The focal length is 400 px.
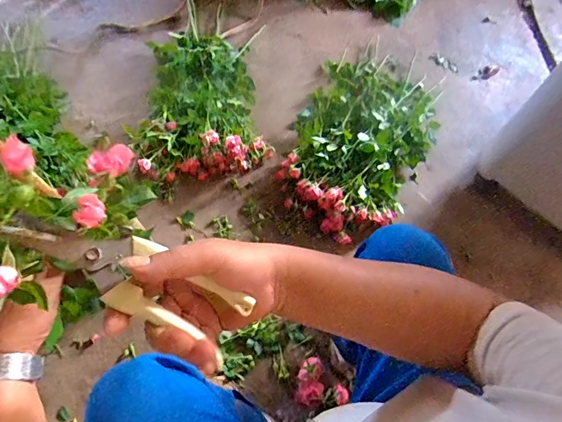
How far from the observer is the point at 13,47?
118.8cm

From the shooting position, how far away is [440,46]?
4.146 ft

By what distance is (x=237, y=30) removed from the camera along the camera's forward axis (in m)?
1.285

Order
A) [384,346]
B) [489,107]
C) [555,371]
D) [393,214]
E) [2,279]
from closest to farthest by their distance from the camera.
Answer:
[2,279] → [555,371] → [384,346] → [393,214] → [489,107]

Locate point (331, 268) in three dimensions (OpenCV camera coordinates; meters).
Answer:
(0.042, 0.048, 0.330)

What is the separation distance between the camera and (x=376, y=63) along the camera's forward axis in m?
1.255

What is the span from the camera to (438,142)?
3.665ft

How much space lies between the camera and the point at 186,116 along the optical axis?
1065 millimetres

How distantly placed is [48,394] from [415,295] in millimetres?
844

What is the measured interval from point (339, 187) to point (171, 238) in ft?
1.470

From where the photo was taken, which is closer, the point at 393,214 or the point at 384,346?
the point at 384,346

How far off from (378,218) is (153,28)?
93.8 centimetres

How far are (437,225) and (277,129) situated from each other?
51.3 cm

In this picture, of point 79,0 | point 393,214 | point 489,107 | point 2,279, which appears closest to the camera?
point 2,279

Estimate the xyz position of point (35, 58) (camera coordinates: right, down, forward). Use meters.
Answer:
(-0.726, -0.451, 1.187)

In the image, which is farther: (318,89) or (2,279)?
(318,89)

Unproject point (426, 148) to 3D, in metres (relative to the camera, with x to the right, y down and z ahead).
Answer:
(0.414, -0.178, 1.116)

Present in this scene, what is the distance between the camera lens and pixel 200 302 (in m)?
0.314

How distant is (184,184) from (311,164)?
331mm

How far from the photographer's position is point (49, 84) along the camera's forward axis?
111.5 cm

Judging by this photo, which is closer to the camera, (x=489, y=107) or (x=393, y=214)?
(x=393, y=214)

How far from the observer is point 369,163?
0.997 metres

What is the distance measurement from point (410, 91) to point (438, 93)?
91 millimetres
